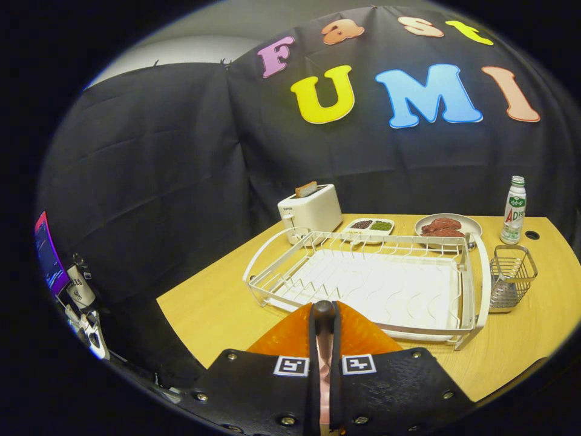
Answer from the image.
In this image, which is closer: the white toaster at pixel (x=311, y=211) or the orange plate at pixel (x=358, y=336)?
The orange plate
depth of the two-part dish at pixel (x=369, y=225)
[cm]
64.4 cm
Of the wooden table at pixel (x=204, y=303) and pixel (x=267, y=221), which one is farther from the camera?
Pixel (x=267, y=221)
Tell me how far into the scene pixel (x=297, y=261) sits, measured from the camera. [cm]
53.7 cm
What's farther from the viewpoint: pixel (x=445, y=194) or pixel (x=441, y=223)?
Pixel (x=445, y=194)
From this vantage point, how far off is pixel (x=308, y=102), in cm?
78.5 cm
Depth reading at pixel (x=200, y=255), in cm?
100.2 cm
